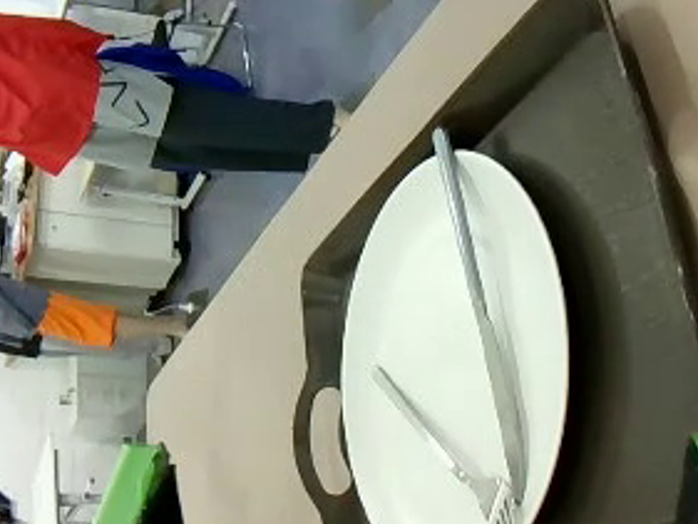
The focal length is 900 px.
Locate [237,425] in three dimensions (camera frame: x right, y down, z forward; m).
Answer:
(-0.119, 0.172, 0.938)

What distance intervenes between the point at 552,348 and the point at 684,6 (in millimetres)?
181

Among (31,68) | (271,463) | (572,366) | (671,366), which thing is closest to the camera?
(671,366)

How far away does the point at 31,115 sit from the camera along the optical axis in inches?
96.58

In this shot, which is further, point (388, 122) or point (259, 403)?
point (259, 403)

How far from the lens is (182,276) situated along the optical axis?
197.85 inches

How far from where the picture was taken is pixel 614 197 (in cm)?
43.0

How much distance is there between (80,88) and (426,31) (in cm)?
207.2

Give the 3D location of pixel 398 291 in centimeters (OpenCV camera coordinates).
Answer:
(3.3, 2.0, 59.9)

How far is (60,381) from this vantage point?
18.839 ft

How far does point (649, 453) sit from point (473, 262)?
0.16m

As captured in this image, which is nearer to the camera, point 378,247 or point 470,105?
point 470,105

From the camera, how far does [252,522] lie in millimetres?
876

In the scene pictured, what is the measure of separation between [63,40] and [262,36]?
1.38m

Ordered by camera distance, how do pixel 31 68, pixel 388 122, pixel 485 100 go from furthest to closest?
pixel 31 68 > pixel 388 122 > pixel 485 100

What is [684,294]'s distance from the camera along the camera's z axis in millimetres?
349

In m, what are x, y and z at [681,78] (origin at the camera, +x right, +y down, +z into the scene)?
(0.156, -0.087, 0.399)

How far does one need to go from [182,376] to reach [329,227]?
47.4 cm

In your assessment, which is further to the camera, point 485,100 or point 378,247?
point 378,247

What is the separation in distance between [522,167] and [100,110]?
2253 mm

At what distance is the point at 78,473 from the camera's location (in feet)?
17.72

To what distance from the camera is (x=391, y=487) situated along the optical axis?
582 millimetres

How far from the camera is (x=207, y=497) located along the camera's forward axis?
1027mm
